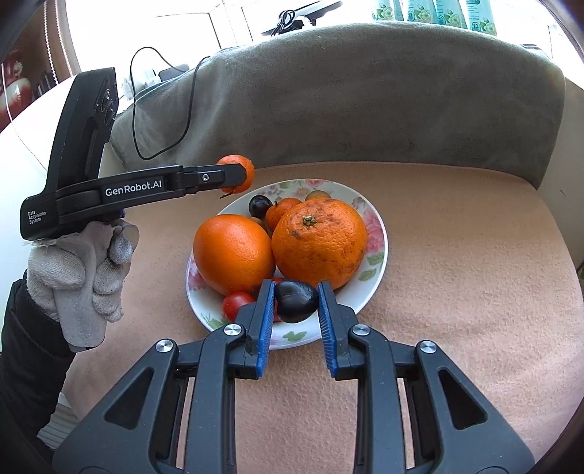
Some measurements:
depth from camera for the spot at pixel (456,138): 0.198 metres.
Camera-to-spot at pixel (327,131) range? 0.251 metres.
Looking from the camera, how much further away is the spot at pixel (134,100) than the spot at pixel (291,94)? 0.055 metres.
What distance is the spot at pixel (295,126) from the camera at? 0.253 metres.
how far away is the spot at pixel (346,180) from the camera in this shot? 0.262 metres.
